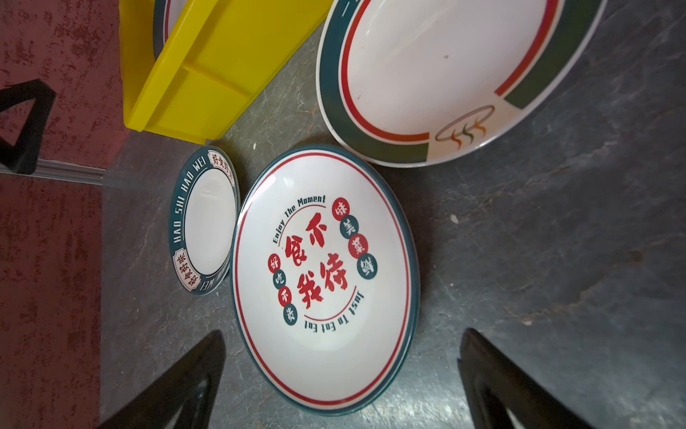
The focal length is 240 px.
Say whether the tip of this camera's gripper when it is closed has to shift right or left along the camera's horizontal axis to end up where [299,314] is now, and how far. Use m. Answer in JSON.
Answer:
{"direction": "left", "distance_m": 0.036}

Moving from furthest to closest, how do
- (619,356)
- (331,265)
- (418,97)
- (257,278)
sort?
(257,278), (331,265), (418,97), (619,356)

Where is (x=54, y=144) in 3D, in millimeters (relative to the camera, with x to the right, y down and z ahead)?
(-712, -152, 600)

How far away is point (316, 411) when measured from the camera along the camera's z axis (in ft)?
0.586

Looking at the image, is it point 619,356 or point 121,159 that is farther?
point 121,159

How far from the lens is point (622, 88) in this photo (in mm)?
119

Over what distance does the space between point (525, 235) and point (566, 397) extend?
0.253 ft

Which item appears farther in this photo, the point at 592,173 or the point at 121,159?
the point at 121,159

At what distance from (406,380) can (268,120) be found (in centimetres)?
26.5

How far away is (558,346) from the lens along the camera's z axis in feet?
0.408

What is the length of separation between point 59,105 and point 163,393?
75.2 cm

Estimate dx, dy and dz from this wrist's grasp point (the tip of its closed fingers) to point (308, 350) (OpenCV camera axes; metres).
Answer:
(-0.027, 0.063, 0.113)

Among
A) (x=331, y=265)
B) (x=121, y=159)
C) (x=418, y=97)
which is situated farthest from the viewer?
(x=121, y=159)

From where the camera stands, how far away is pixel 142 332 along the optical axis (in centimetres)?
43.8

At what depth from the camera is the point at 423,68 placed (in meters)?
0.171

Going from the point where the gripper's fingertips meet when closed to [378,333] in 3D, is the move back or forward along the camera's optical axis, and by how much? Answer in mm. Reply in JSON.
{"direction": "forward", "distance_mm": 75}

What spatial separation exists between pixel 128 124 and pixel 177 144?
17.2 centimetres

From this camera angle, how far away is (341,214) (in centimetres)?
20.0

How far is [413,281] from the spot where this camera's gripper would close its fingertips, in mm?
68

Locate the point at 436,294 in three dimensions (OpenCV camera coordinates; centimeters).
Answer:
(6.5, 5.2, 16.0)

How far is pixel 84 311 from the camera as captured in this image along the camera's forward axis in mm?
615

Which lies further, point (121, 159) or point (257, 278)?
point (121, 159)

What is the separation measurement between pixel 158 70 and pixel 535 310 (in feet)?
1.074

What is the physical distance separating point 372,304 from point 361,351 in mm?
34

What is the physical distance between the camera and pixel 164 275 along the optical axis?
403 mm

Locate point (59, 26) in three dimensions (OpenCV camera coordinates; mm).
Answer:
(-458, -279, 392)

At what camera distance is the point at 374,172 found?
16.5 cm
